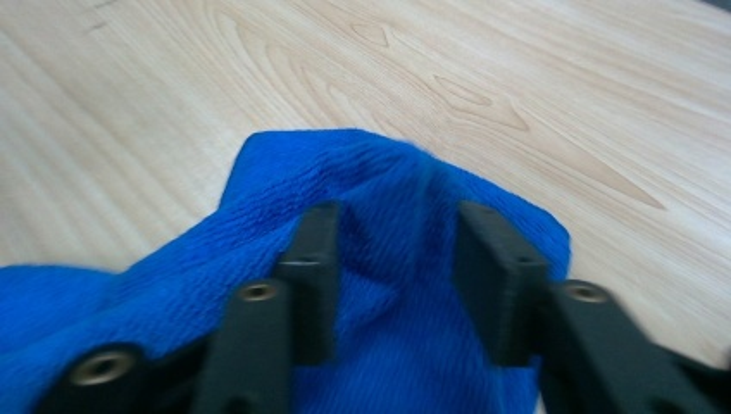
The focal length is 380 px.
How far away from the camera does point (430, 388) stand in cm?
10.7

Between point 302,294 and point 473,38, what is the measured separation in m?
0.22

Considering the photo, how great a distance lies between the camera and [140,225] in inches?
6.60

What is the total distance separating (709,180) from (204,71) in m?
0.28

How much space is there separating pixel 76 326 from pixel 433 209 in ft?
0.37

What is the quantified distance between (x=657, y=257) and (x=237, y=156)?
0.629 ft

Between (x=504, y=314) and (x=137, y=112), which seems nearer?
(x=504, y=314)

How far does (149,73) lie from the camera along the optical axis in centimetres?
21.8

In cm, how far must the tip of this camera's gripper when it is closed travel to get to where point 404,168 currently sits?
3.3

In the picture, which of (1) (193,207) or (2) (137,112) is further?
(2) (137,112)

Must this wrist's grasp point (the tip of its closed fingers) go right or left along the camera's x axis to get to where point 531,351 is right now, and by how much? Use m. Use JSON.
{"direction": "right", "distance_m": 0.024}

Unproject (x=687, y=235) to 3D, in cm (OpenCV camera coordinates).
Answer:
(14.6, 1.3, 16.9)

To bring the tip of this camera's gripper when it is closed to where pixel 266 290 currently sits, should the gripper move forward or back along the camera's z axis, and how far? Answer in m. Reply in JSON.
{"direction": "back", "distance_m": 0.044}

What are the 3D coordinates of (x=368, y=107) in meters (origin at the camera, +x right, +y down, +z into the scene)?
(0.002, -0.054, 0.206)

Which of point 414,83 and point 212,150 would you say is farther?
point 414,83

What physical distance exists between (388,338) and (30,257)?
0.16 m

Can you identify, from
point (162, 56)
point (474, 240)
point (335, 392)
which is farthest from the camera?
point (162, 56)

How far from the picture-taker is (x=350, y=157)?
0.497 feet

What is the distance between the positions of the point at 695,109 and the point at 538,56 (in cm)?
9.0

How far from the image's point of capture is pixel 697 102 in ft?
0.69

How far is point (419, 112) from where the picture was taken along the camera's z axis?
0.670 ft

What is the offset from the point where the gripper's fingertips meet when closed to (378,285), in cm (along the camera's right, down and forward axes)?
(-0.4, 2.1, 1.7)

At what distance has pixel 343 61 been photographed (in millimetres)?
224

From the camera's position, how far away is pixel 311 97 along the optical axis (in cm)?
20.9

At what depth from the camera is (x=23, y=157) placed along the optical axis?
7.31 inches

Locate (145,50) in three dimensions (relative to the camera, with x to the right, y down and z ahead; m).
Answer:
(-0.134, -0.095, 0.227)

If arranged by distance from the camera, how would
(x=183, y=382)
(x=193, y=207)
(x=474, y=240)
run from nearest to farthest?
(x=183, y=382) → (x=474, y=240) → (x=193, y=207)
